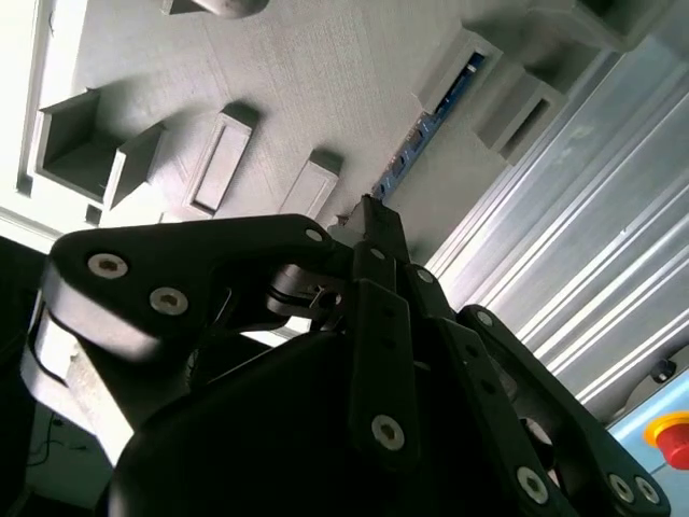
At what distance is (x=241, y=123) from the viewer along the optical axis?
0.200 meters

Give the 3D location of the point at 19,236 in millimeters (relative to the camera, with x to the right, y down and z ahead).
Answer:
(-200, -11, 261)

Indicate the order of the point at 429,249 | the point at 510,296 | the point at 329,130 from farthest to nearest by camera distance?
the point at 510,296 > the point at 429,249 > the point at 329,130

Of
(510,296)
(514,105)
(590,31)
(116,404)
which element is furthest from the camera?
(510,296)

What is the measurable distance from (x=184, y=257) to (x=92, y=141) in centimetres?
17.3

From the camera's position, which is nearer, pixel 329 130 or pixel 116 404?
pixel 116 404

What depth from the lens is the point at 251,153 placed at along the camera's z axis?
0.719ft

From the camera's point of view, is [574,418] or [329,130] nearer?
[574,418]

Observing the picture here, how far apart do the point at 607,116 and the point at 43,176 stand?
26.9 cm

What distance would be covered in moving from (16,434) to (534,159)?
2.013m

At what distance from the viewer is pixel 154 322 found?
0.230 ft

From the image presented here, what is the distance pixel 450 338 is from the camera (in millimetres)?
98

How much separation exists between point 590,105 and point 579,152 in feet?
0.078

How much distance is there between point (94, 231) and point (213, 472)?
52mm

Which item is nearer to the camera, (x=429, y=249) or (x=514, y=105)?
(x=514, y=105)

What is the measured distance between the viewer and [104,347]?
7.1 cm

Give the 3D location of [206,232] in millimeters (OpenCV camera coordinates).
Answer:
(-31, -5, 98)

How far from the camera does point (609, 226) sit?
24.0 centimetres

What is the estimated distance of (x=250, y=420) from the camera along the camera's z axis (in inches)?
2.59

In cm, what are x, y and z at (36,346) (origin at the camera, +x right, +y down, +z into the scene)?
(-5.8, 1.7, 7.9)

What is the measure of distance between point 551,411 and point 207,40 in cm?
19.6

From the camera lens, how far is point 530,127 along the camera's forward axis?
18.4 centimetres

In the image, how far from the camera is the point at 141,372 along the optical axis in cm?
7.3
